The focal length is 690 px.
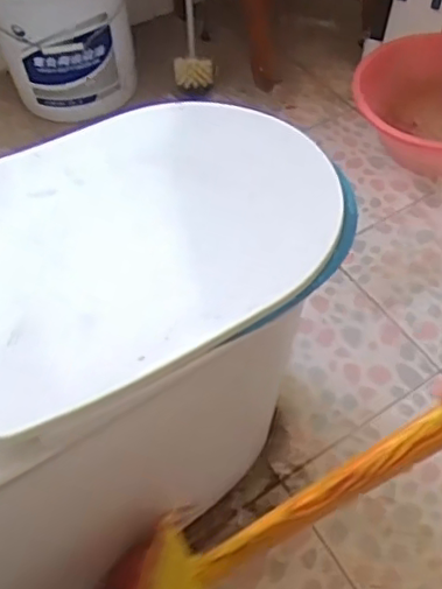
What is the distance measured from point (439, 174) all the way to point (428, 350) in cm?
39.9

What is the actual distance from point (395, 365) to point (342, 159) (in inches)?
20.36

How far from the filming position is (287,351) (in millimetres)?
1158

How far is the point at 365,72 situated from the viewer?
143.5 centimetres

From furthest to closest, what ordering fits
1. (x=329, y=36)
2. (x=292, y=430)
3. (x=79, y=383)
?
(x=329, y=36) > (x=292, y=430) > (x=79, y=383)

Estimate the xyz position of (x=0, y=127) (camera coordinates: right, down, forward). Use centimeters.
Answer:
(-50.9, -39.1, 164.2)

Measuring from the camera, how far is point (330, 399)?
3.543 feet

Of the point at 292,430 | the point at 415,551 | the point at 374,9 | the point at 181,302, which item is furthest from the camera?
the point at 374,9

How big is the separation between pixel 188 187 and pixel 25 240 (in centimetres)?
18.8

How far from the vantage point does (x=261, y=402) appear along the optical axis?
3.606 feet

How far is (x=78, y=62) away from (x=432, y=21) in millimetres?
831

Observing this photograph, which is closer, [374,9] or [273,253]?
[273,253]

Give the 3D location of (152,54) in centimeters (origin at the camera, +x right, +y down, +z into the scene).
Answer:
(-17.7, -61.4, 173.9)

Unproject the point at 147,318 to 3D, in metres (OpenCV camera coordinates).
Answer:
(-0.069, 0.021, 0.688)

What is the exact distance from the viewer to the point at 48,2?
1.31 meters

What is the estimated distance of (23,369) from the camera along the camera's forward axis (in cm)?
64.5

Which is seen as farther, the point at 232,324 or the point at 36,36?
the point at 36,36

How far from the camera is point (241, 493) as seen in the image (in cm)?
102.7

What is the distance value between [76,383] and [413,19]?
1.29m

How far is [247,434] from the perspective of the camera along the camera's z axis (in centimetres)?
106.4

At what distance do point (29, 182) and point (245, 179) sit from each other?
245 mm

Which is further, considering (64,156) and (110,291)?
(64,156)

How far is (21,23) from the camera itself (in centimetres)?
136.0
